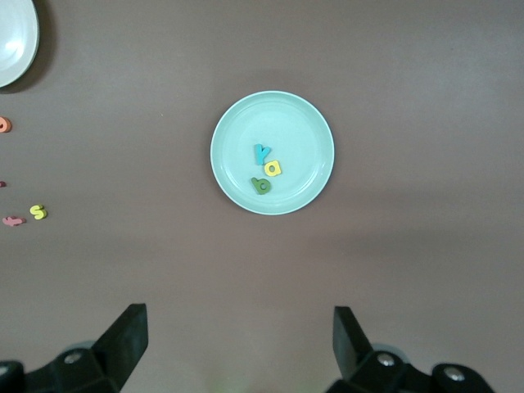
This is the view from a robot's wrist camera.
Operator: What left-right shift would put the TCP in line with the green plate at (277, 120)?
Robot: 4 centimeters right.
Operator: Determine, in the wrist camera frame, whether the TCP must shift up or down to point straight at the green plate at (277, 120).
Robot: Up.
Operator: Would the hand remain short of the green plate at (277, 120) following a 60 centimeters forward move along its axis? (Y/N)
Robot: N.
